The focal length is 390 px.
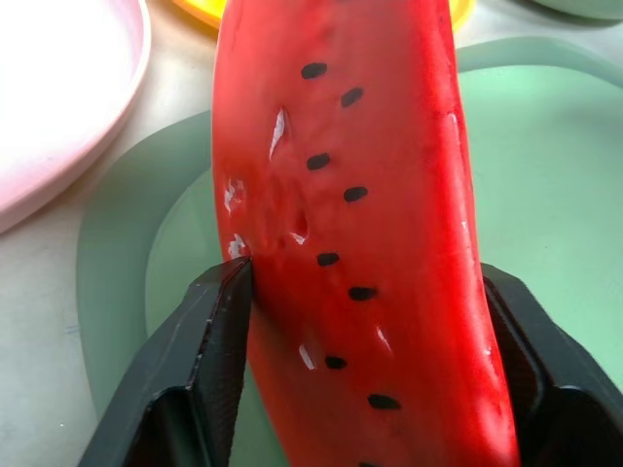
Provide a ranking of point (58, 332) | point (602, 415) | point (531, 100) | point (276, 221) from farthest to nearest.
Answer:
point (531, 100), point (58, 332), point (276, 221), point (602, 415)

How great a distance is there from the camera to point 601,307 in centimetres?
14.7

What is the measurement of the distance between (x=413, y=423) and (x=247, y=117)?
75 millimetres

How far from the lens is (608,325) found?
14.3 cm

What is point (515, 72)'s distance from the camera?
0.216 meters

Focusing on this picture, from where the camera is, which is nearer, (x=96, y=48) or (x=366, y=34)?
(x=366, y=34)

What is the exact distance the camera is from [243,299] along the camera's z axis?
8.8 centimetres

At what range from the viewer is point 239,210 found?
4.02 inches

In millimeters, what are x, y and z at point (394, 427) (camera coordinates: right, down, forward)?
(14, 33, 66)

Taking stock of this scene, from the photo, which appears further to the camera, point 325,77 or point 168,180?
point 168,180

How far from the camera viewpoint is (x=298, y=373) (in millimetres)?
87

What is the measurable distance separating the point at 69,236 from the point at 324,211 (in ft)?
0.314

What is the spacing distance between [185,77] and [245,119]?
90mm

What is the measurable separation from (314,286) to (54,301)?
86 mm

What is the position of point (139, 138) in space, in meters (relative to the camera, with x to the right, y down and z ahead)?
(-0.065, -0.037, 0.146)

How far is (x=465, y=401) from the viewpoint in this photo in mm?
57

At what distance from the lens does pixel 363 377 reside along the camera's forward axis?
0.227 feet

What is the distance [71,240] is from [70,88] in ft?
0.215

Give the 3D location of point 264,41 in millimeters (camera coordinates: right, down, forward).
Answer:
(-10, -44, 86)

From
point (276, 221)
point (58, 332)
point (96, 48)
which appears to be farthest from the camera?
point (96, 48)

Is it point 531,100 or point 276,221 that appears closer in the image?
point 276,221

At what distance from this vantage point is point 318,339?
0.255 feet

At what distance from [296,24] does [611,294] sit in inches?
6.18
